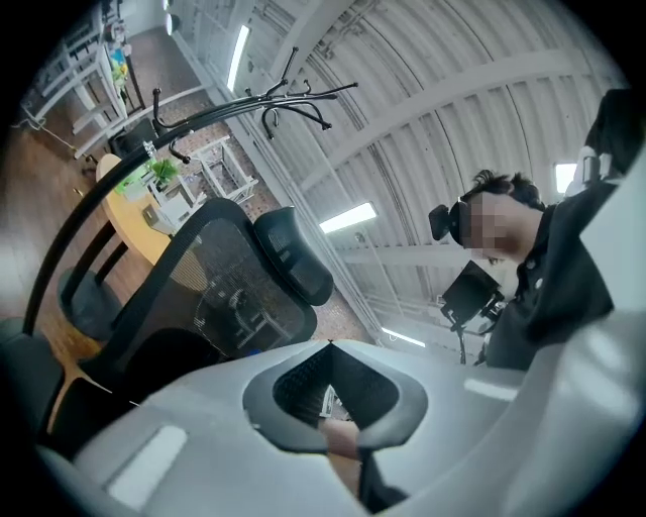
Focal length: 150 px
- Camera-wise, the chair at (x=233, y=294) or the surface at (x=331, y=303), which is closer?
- In the comparison between the chair at (x=233, y=294) and the surface at (x=331, y=303), the closer to the camera is the chair at (x=233, y=294).
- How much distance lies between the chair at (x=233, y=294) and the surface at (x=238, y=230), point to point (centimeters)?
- The distance from the chair at (x=233, y=294) to the surface at (x=238, y=230) is 15.9 cm.
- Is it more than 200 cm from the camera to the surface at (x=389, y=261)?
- Yes.
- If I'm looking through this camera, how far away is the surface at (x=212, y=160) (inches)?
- The camera sees the surface at (x=212, y=160) at a depth of 81.5 in.
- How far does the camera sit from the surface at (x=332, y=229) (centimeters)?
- Seen from the camera, the surface at (x=332, y=229) lies at a depth of 233.0 cm.
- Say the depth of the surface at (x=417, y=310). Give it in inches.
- The camera is separated from the surface at (x=417, y=310) by 106.3 in.
